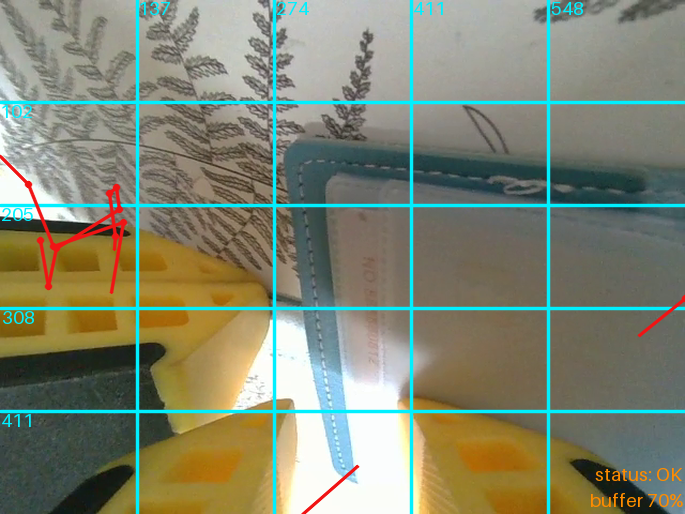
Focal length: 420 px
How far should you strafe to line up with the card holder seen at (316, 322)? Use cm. left by 0.8 cm
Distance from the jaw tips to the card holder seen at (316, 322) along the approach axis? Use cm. 1.1 cm
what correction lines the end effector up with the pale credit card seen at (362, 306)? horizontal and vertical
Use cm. right by 0.2 cm / up by 2.7 cm
